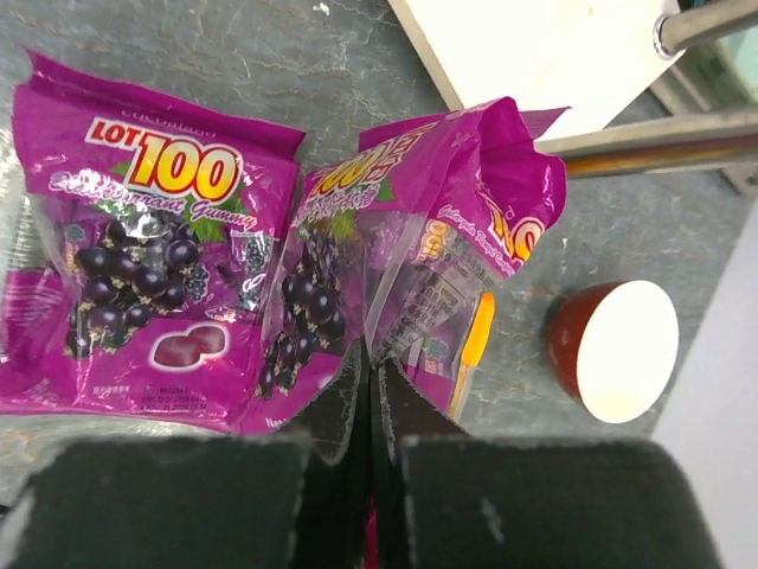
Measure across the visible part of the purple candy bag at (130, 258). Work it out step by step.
Actual size: about 15.8 cm
Edges: (100, 411), (164, 94)
Apparent size = sqrt((164 - 100)^2 + (411 - 94)^2) = 323 px
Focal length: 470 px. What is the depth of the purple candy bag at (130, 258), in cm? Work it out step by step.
Distance from the camera = focal length * actual size / apparent size = 470 * 15.8 / 323 = 23.0 cm
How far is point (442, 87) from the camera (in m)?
0.28
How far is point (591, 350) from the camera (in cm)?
35.1
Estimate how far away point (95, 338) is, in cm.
21.5
